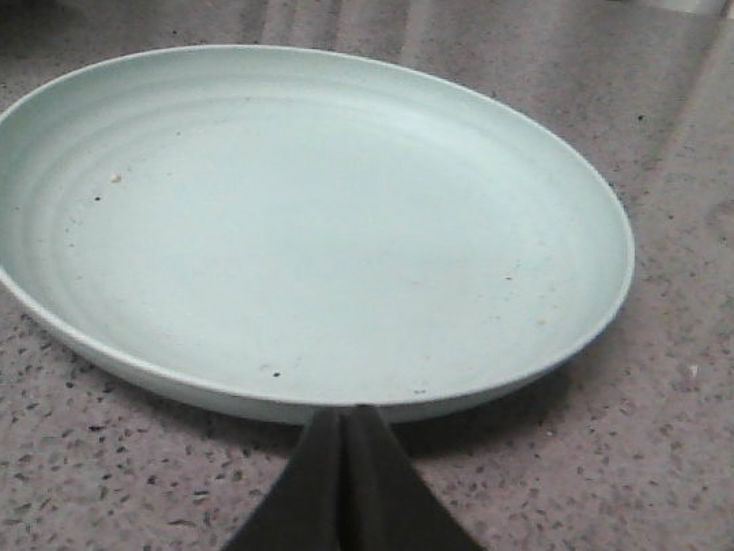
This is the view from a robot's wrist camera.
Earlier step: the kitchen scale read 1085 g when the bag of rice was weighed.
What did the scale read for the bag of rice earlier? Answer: The scale read 1085 g.
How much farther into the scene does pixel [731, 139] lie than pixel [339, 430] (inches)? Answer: 9.8
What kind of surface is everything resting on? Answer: It is a speckled, pinkish-grey surface that looks like stone.
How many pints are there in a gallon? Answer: Eight pints
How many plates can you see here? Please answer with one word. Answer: One
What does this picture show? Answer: A pale green, nearly empty round plate with a few dark specks and crumbs sits on a speckled stone-like surface, with a dark pointed gripper at the bottom edge.
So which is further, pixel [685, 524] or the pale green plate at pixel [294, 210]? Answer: pale green plate at pixel [294, 210]
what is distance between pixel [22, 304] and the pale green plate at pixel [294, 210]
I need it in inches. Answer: 4.2
